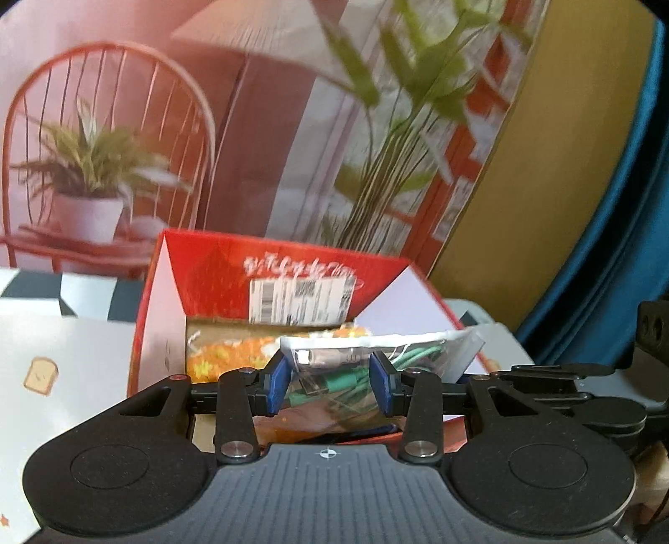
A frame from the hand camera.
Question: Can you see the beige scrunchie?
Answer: nope

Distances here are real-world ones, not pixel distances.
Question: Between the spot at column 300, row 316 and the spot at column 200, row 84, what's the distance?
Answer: around 0.330 m

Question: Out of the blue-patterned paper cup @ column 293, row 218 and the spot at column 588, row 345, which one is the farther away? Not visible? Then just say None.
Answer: None

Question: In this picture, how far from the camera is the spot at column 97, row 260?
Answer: around 0.418 m

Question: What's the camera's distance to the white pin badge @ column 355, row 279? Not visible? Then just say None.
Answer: None

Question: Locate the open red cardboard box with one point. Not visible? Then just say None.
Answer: column 293, row 272

